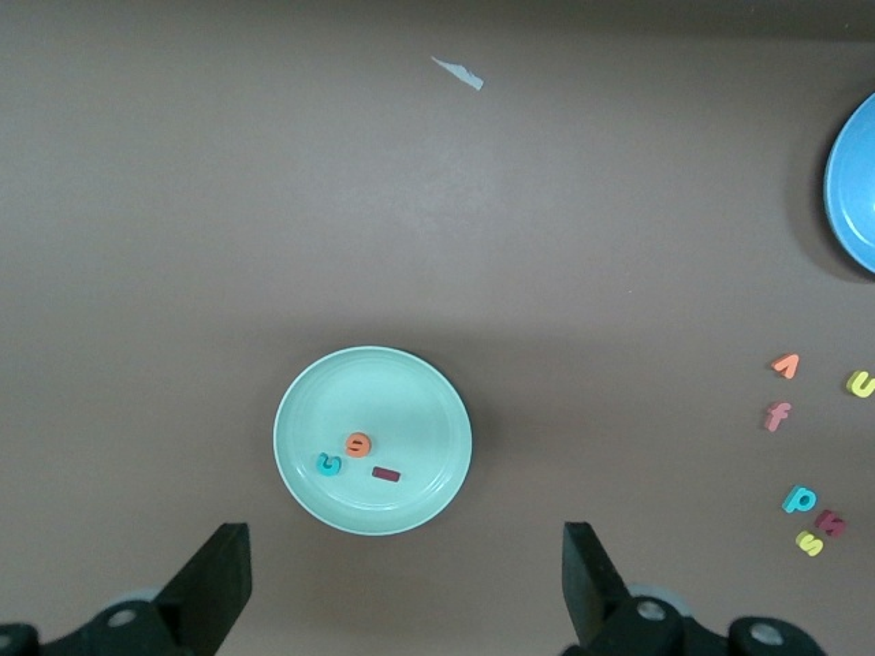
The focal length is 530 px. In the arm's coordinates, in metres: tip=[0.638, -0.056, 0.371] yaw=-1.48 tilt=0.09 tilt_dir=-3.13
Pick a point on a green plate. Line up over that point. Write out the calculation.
Green plate: at (380, 392)
Going straight down, the gripper lands at: (434, 329)
Offset right in the picture ≈ -0.056 m
Offset up in the picture ≈ -0.062 m
Picture right, in the arm's axes = (cos(yaw), sin(yaw)) = (cos(-1.48), sin(-1.48)) = (0.091, -0.996)
Picture up, in the arm's axes = (-sin(yaw), cos(yaw)) = (0.996, 0.091)
Move = offset right · picture right + offset up · picture up = -0.056 · (0.091, -0.996) + (-0.062) · (0.996, 0.091) = (-0.067, 0.050) m
Target = tip + move = (0.638, -0.056) + (-0.067, 0.050) = (0.571, -0.006) m
Length of the move = √((-0.067)² + 0.050²) = 0.084 m
Already lined up (within 0.02 m)? 0.084 ≥ 0.02, so no
